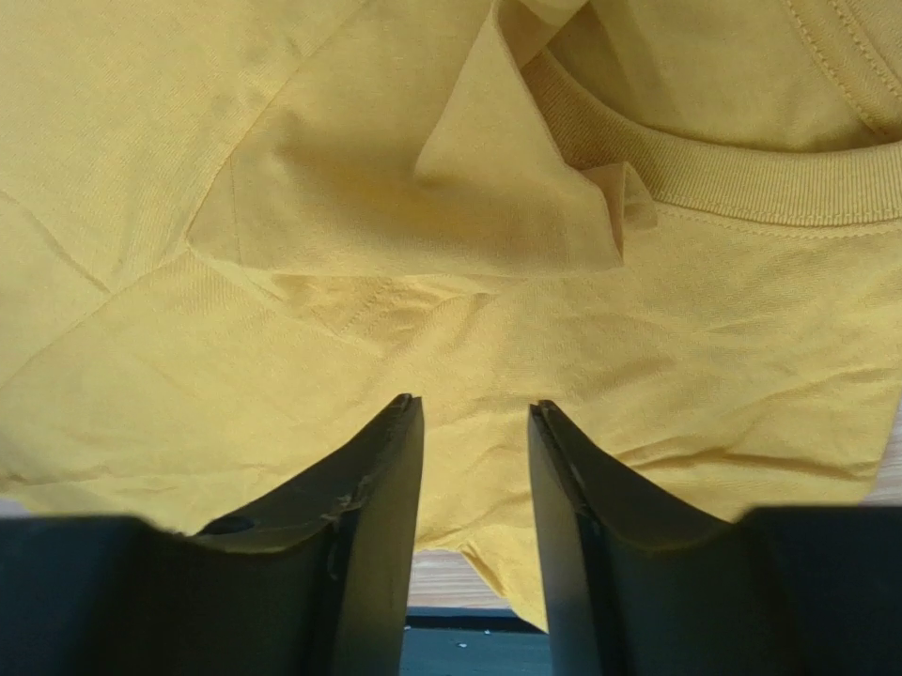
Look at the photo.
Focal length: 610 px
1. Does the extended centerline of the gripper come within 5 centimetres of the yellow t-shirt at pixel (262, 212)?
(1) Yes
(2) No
2
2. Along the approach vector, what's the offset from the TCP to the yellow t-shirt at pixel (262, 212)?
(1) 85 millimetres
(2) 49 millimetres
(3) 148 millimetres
1
